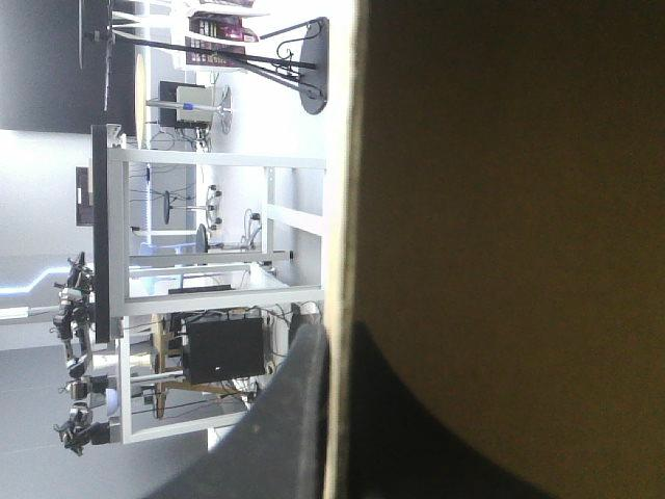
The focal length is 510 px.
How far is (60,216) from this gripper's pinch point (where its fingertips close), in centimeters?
450.1

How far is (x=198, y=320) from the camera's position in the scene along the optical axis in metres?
2.89

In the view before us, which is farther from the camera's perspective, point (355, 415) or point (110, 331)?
point (110, 331)

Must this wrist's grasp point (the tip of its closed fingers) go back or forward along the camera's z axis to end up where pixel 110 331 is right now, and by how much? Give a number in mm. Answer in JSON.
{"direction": "forward", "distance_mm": 1624}

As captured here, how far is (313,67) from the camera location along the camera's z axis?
8.159 ft

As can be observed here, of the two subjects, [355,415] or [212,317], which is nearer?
[355,415]

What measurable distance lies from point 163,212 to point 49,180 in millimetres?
958

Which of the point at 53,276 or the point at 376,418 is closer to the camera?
the point at 376,418

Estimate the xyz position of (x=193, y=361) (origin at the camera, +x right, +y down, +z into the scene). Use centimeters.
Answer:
(-73.1, 74.6, 280.2)

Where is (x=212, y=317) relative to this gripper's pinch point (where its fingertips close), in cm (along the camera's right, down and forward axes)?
(-67.1, 50.9, 285.1)

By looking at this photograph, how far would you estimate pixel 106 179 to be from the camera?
5.394 ft

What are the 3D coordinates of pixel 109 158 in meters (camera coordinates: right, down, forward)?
(-0.704, -0.211, 1.666)

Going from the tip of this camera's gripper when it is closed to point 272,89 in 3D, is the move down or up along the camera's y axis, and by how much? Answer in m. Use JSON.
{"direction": "up", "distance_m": 0.874}

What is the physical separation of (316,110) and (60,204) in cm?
260.7

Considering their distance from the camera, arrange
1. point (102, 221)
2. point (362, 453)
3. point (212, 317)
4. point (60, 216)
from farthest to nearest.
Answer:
point (60, 216)
point (212, 317)
point (102, 221)
point (362, 453)

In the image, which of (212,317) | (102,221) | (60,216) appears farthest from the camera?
(60,216)

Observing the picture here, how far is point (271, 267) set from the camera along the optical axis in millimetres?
3163

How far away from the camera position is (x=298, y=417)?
0.257 feet

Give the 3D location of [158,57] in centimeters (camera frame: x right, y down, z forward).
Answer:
(-148.4, -145.4, 451.9)

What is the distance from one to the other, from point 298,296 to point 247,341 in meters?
0.94

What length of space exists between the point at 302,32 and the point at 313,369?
109.93 inches

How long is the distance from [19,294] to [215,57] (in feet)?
8.90

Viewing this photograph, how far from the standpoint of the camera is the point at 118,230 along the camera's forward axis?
5.668 feet

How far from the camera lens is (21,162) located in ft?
12.94

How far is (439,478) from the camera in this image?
6.1cm

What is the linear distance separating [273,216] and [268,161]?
83.1 centimetres

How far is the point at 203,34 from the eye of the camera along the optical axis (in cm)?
244.5
